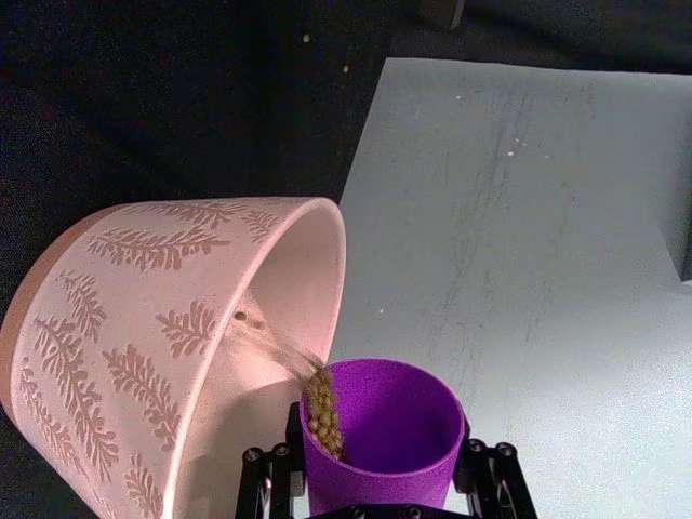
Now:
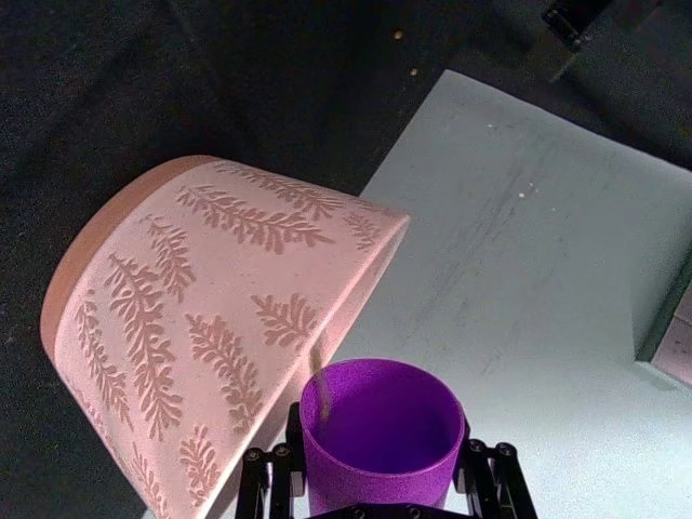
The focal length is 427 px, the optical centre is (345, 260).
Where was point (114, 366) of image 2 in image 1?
[57, 422]
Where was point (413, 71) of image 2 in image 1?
[345, 68]
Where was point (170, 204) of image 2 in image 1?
[80, 256]
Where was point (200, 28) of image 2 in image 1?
[62, 86]
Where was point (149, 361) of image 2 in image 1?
[82, 407]
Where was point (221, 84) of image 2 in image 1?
[113, 133]
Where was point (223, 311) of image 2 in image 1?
[133, 339]
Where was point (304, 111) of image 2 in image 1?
[227, 136]
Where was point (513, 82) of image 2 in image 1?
[465, 49]
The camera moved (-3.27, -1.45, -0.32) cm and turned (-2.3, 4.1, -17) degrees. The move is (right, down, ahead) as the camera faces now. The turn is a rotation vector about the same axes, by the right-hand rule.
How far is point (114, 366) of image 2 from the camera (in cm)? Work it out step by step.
In image 1: (57, 422)
Lens distortion: small
With the camera's turn undone = (57, 422) rotated by (2.3, -4.1, 17) degrees = (-21, 312)
Disparity in x = -21 - 114 = -135 px
Pixels from centre = -21 - 345 = -366 px
Depth = (focal length × move right - pixels from centre × move ahead) / disparity = (427 × (-3.27) - (-366) × (-0.32)) / (-135) = (-1396.29 - 117.12) / (-135) = -1513.41 / (-135) = 11.2 cm
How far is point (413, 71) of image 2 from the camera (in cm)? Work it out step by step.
In image 1: (345, 68)
Lens distortion: small
With the camera's turn undone = (345, 68) rotated by (2.3, -4.1, 17) degrees = (374, 52)
Disparity in x = 374 - 413 = -39 px
Pixels from centre = 374 - 345 = 29 px
Depth = (focal length × move right - pixels from centre × move ahead) / disparity = (427 × (-3.27) - 29 × (-0.32)) / (-39) = (-1396.29 - (-9.28)) / (-39) = -1387.01 / (-39) = 35.6 cm
